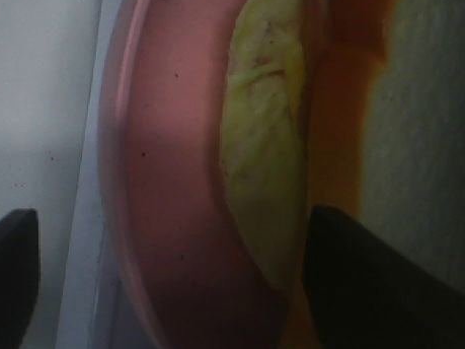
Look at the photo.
Counting only the direction the gripper points, the pink plate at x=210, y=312 is ahead of the jaw tips by 1.3 inches.
The horizontal and vertical correction to target the pink plate is 0.5 inches to the right and 1.9 inches down.
